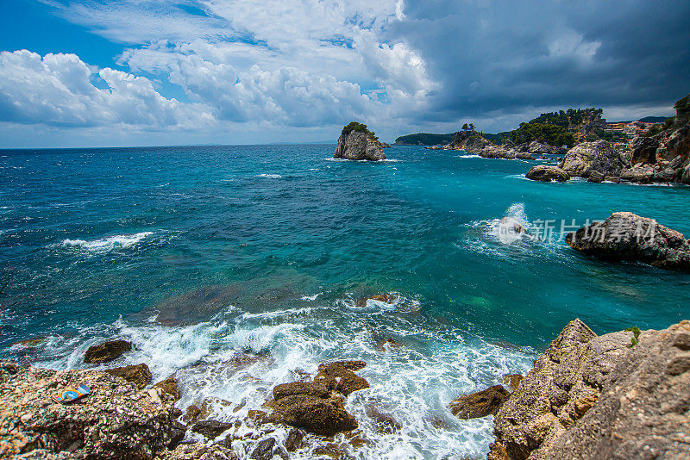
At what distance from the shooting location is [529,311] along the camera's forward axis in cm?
1730

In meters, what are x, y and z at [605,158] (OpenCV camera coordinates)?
(60.65, -16.80, 69.62)

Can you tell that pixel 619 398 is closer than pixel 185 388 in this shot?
Yes

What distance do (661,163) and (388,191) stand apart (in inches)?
2303

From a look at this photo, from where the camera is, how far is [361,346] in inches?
573

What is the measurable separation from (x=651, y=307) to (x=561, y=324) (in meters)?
6.18

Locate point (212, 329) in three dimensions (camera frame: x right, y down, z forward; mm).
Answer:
(-7006, 5272, 15797)

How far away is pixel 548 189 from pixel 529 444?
202 feet

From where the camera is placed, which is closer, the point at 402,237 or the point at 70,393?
the point at 70,393

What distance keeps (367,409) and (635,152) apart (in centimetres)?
9209

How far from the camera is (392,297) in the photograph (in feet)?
62.4

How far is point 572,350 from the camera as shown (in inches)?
372

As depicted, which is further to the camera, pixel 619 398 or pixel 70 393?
pixel 70 393

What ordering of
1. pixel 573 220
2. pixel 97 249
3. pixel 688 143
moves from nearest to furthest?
pixel 97 249 → pixel 573 220 → pixel 688 143

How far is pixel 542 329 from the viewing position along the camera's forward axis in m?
15.7

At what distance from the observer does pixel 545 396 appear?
865 cm

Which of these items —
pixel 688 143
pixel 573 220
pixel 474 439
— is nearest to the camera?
pixel 474 439

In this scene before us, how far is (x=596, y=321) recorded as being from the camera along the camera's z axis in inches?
631

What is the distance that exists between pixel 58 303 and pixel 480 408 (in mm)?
23476

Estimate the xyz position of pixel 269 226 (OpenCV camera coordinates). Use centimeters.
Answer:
(-870, -35, 3441)

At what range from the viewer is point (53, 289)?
1955 cm

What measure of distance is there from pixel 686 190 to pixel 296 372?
72.7 meters

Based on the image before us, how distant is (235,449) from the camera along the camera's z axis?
9.20 m
